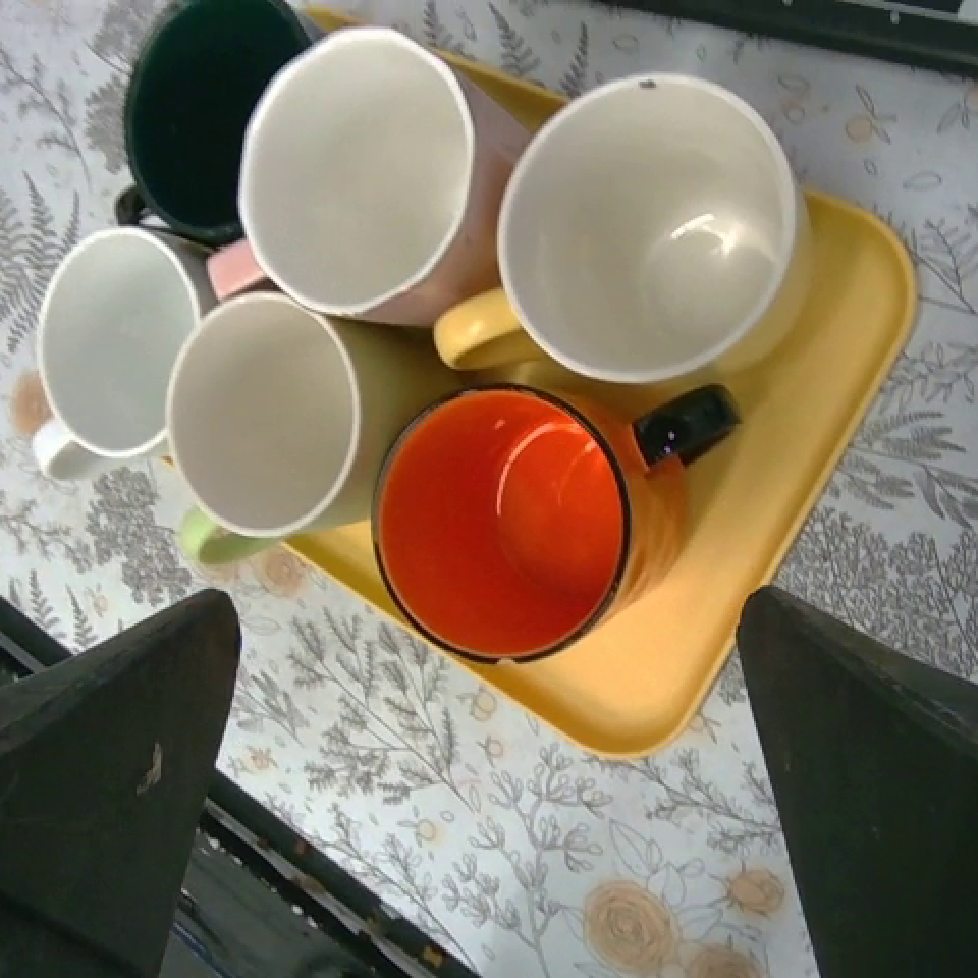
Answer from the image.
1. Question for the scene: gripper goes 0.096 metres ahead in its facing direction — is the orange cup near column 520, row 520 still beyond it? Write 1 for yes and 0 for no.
1
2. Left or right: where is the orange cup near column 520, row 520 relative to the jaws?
Right
